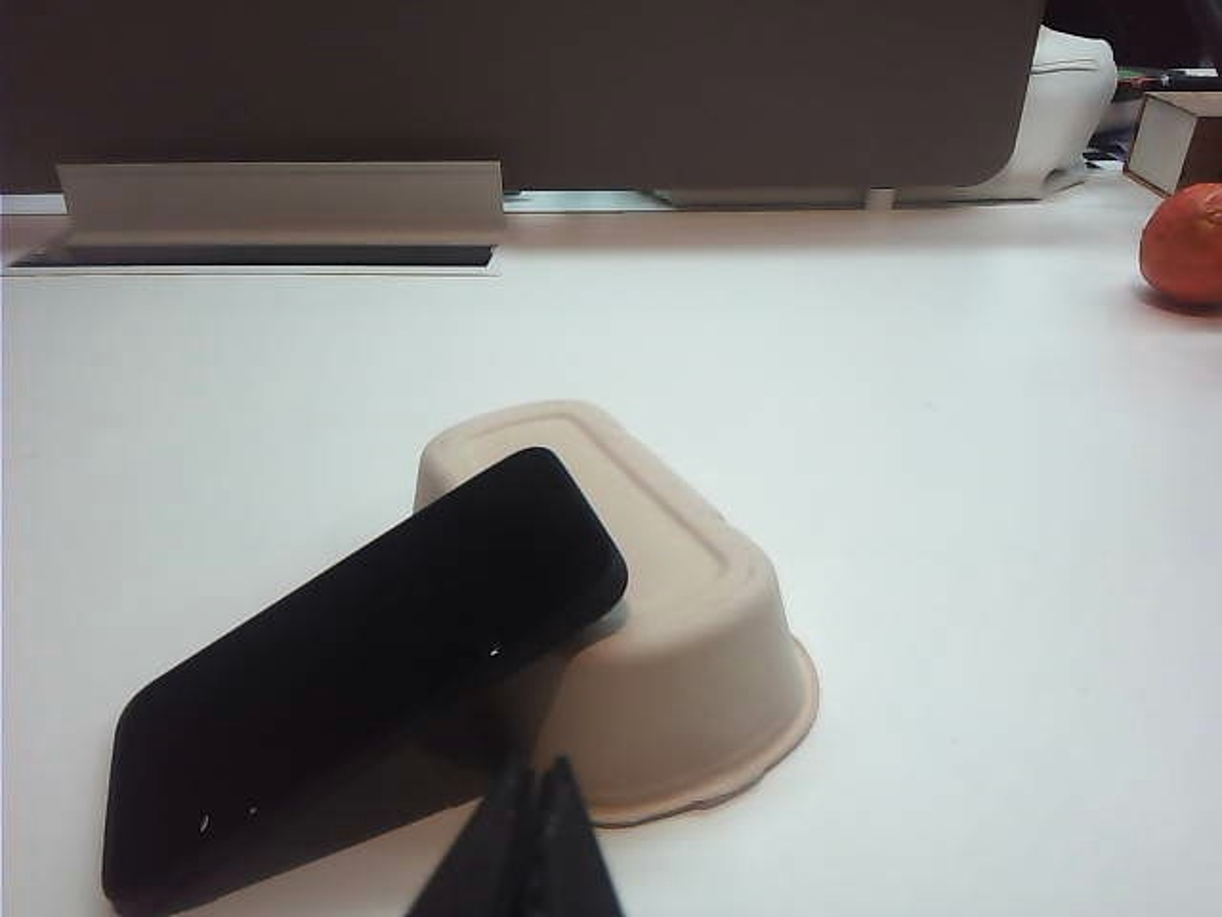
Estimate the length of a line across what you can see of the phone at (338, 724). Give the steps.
Real span ≈ 16.3 cm
Edge pixels: (102, 873), (617, 549)
Span in pixels = sqrt((617 - 102)^2 + (873 - 549)^2) = 608 px
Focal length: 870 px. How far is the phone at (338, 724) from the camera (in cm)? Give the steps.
Depth = focal length * real span / span in pixels = 870 * 16.3 / 608 = 23.3 cm
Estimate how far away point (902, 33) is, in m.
0.669
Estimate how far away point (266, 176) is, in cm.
71.4
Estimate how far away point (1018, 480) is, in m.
0.403
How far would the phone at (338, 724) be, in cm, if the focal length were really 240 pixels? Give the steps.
Depth = focal length * real span / span in pixels = 240 * 16.3 / 608 = 6.4 cm
